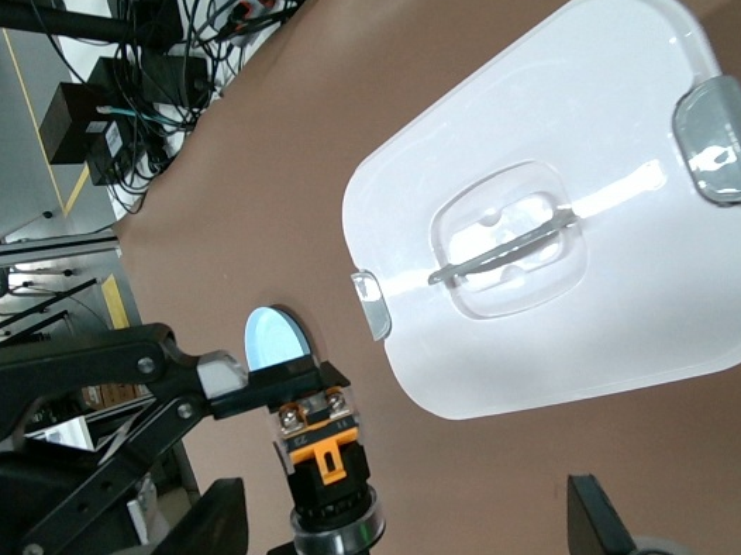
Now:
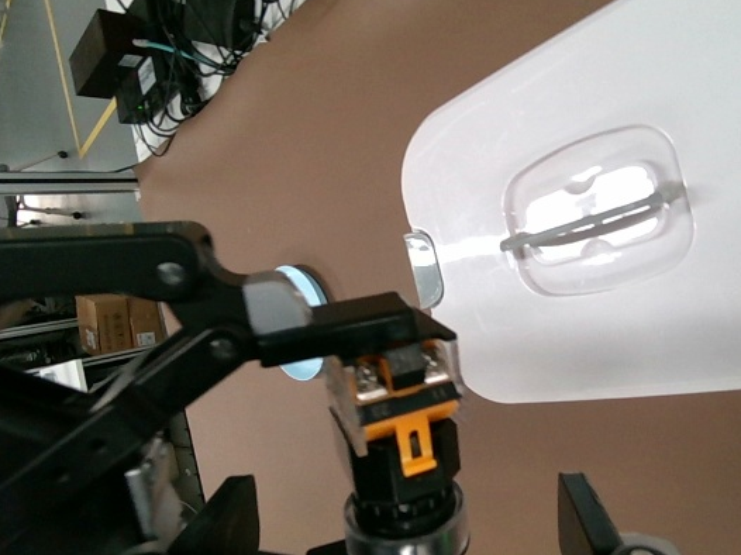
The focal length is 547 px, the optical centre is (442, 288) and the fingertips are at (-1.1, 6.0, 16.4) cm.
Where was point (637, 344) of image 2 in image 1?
[557, 355]
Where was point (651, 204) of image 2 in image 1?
[551, 230]
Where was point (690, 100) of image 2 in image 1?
[568, 138]
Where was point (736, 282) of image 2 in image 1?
[627, 293]
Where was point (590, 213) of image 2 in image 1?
[502, 242]
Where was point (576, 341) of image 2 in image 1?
[507, 357]
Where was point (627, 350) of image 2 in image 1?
[549, 361]
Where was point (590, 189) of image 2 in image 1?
[500, 221]
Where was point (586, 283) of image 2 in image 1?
[509, 305]
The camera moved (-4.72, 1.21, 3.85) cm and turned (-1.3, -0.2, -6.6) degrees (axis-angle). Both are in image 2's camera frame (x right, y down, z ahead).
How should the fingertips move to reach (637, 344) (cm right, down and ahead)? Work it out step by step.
Same point in image 1: (557, 355)
Lens distortion: small
Corrected for the turn = (557, 355) rotated by (1.3, 0.2, 6.6) degrees = (551, 355)
Shift in x = 551 - 637 = -86 px
Pixels from centre = 551 - 442 = 109 px
Depth = (focal length × move right - pixels from centre × move ahead) / shift = (547 × (-4.72) - 109 × 3.85) / (-86) = (-2581.84 - 419.65) / (-86) = -3001.49 / (-86) = 34.9 cm
Right of the camera = (x - centre x) × depth / focal length = (637 - 442) × 34.9 / 547 = 12.4 cm
Down from the camera = (y - centre y) × depth / focal length = (344 - 288) × 34.9 / 547 = 3.6 cm
Offset = (right, down, depth) - fingertips = (12.4, 3.6, 34.9) - (-1.1, 6.0, 16.4) = (13.5, -2.4, 18.5) cm
Is that point where the fingertips would close? no
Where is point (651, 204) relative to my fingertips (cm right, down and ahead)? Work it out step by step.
Same point in image 1: (551, 230)
Lens distortion: small
Corrected for the turn = (551, 230) rotated by (1.3, 0.2, 6.6) degrees = (560, 230)
Shift in x = 560 - 651 = -91 px
Pixels from centre = 560 - 442 = 118 px
Depth = (focal length × move right - pixels from centre × move ahead) / shift = (547 × (-4.72) - 118 × 3.85) / (-91) = (-2581.84 - 454.3) / (-91) = -3036.14 / (-91) = 33.4 cm
Right of the camera = (x - centre x) × depth / focal length = (651 - 442) × 33.4 / 547 = 12.8 cm
Down from the camera = (y - centre y) × depth / focal length = (204 - 288) × 33.4 / 547 = -5.1 cm
Offset = (right, down, depth) - fingertips = (12.8, -5.1, 33.4) - (-1.1, 6.0, 16.4) = (13.9, -11.1, 17.0) cm
Is that point where the fingertips would close? no
